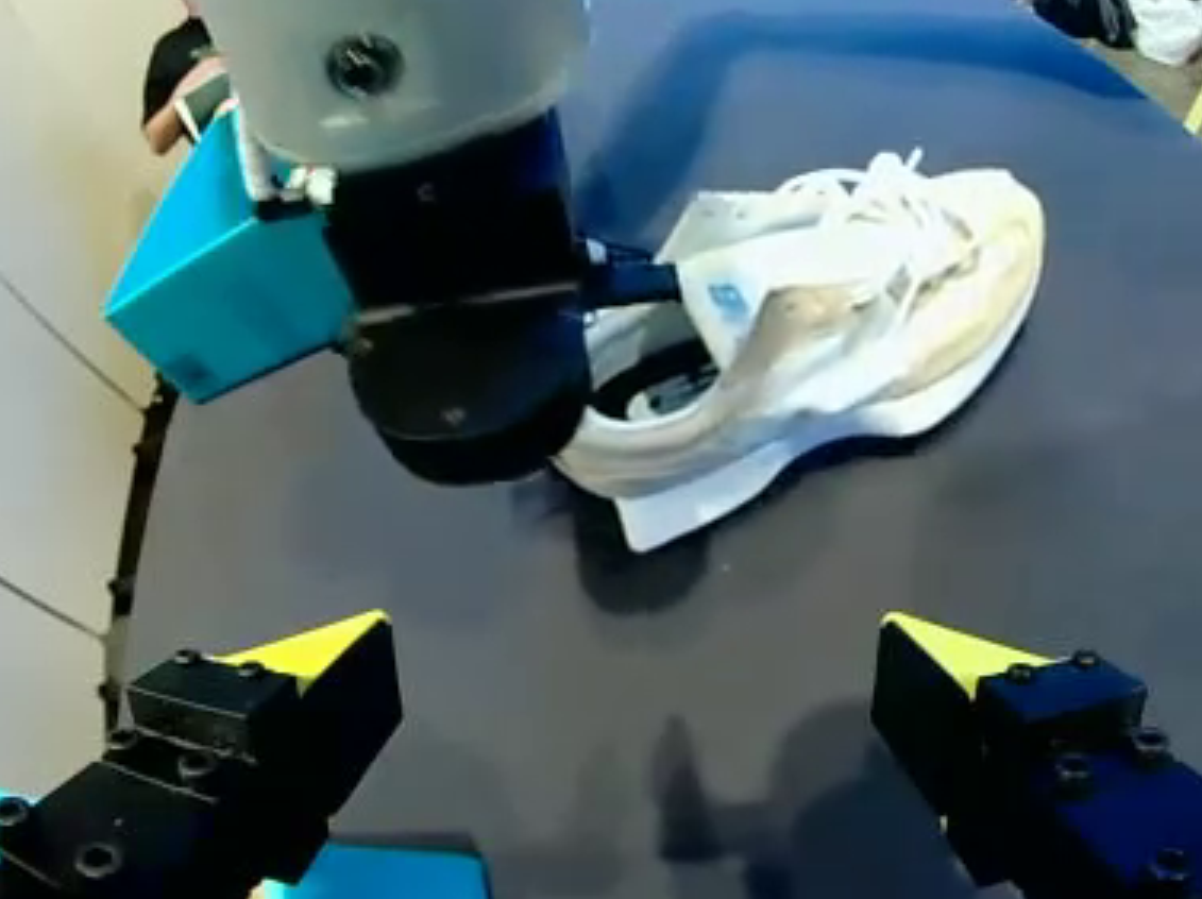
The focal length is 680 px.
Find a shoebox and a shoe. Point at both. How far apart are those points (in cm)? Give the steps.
Shoebox: at (224, 298), depth: about 47.6 cm
Shoe: at (856, 298), depth: about 27.3 cm
Gap across the image: about 43.2 cm
Depth gap = 47.6 - 27.3 = 20.3 cm
Total distance = sqrt(gap across the image^2 + depth gap^2) = sqrt(43.2^2 + 20.3^2) = 47.7 cm
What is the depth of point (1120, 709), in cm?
6.1
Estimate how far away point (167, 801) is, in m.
0.046
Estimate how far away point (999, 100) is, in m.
0.489
